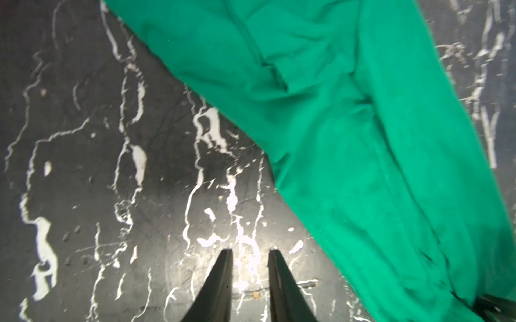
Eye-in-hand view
How much farther forward along the gripper's axis is the green cloth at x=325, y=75 than the fingertips?
(1) 2.8 inches (2) 4.2 inches
Answer:
2
Tell me the sideways distance I'd have to cover to line up with the green cloth.
(1) right by 2.4 inches (2) left by 2.4 inches
Answer:
1
In the gripper's frame of reference, is the green cloth up or down from the jaws' axis, and how much?
(1) up by 3.0 inches (2) down by 3.0 inches
Answer:
1
